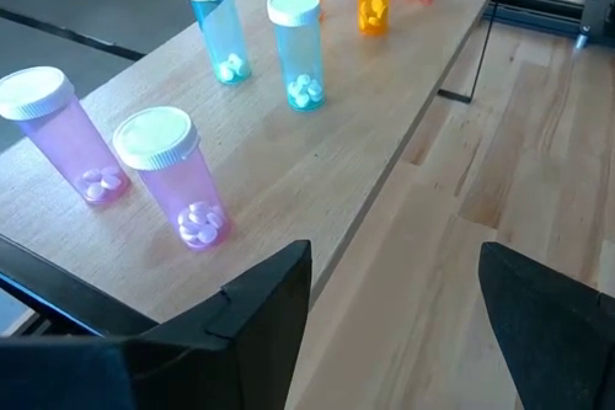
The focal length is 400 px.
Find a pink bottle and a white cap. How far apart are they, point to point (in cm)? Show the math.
Pink bottle: at (32, 96), depth ≈ 15.1 cm
White cap: at (155, 138), depth ≈ 13.6 cm
Difference across the image ≈ 5.9 cm
Depth difference = 15.1 - 13.6 = 1.5 cm
Distance = √(difference across the image² + depth difference²) = √(5.9² + 1.5²) = 6.1 cm
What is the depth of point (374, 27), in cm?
29.4
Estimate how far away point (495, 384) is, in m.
0.282
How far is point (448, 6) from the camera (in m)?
0.326
